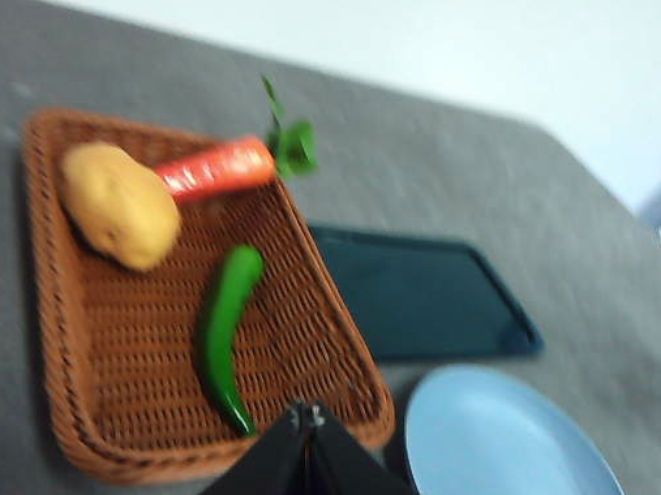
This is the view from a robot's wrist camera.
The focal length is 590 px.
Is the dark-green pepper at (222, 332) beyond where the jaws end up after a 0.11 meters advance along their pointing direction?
Yes
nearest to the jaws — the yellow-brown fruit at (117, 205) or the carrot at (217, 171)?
yellow-brown fruit
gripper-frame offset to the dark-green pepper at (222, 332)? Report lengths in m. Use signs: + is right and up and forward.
[-0.055, -0.082, 0.238]
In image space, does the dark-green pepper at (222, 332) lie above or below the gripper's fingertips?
Above
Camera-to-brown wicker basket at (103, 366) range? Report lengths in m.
0.356
